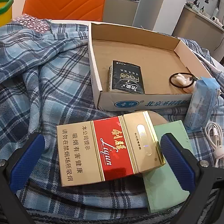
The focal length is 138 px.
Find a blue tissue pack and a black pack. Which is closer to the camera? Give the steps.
Blue tissue pack: at (200, 105), depth ≈ 14.8 cm
Black pack: at (126, 78), depth ≈ 18.7 cm
Compare the depths: 14.8 < 18.7
Closer: blue tissue pack
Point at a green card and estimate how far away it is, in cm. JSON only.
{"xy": [166, 186], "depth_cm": 10.0}
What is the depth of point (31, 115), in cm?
12.5
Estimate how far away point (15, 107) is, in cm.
14.3
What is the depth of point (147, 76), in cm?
23.5
